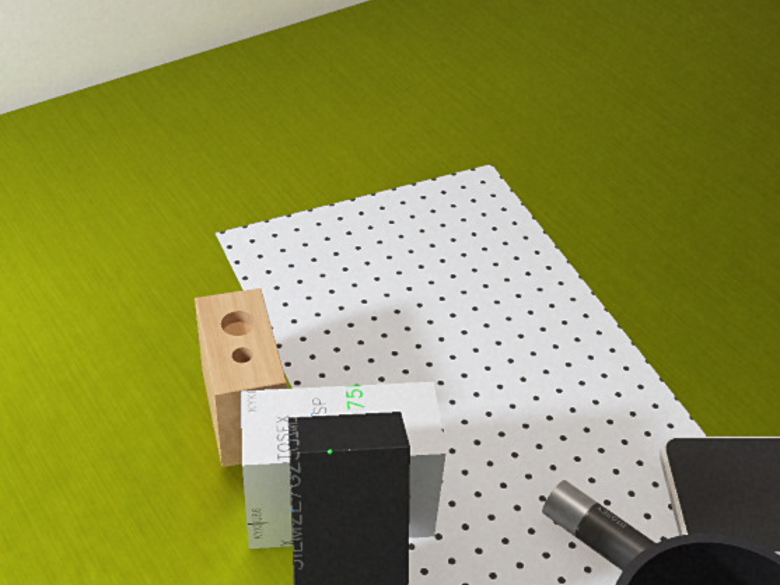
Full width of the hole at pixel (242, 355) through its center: 1.1 cm
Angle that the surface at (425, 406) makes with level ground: 0 degrees
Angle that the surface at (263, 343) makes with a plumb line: 90 degrees
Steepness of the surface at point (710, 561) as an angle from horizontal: 89 degrees
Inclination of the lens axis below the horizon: 45 degrees
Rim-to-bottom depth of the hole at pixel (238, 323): 0.9 cm
